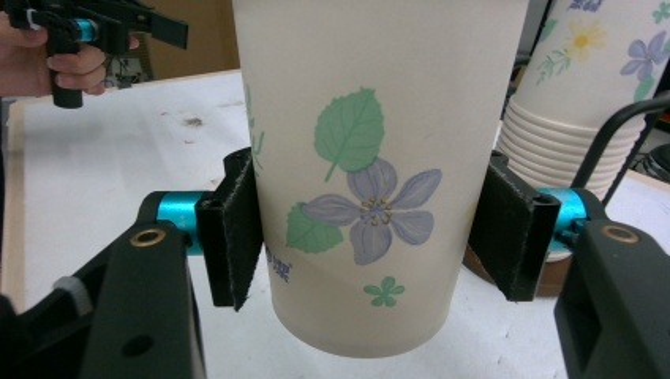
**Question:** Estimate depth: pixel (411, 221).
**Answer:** approx. 0.076 m

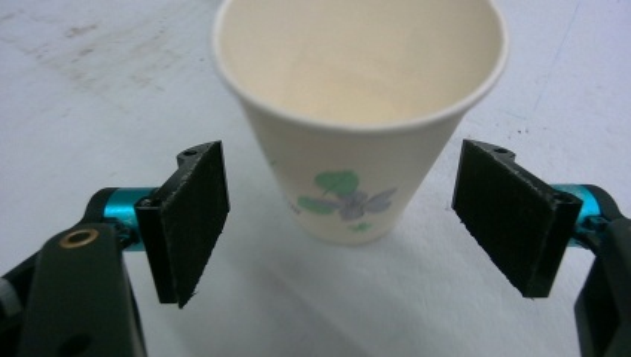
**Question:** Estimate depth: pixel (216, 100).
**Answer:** approx. 0.182 m

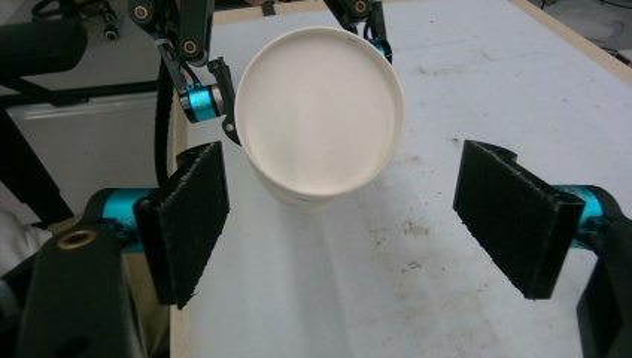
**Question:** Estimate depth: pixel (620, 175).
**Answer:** approx. 0.293 m

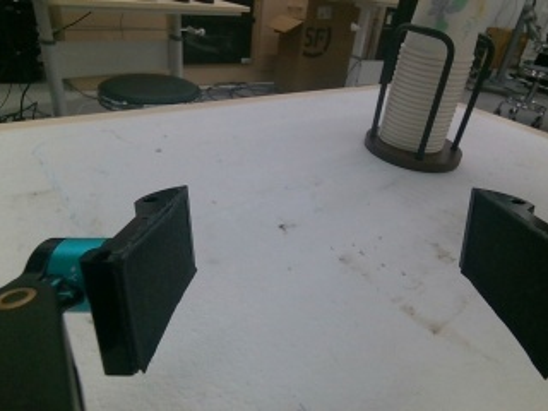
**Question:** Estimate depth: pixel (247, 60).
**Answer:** approx. 2.978 m

